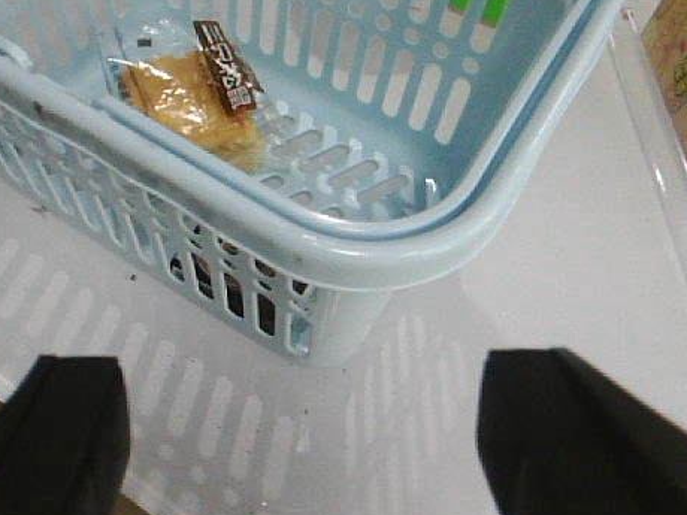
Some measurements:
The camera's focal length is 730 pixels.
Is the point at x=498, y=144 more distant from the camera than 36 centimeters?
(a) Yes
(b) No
b

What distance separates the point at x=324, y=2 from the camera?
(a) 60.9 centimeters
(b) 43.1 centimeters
b

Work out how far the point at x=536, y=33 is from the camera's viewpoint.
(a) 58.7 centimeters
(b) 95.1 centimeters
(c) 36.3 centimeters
c

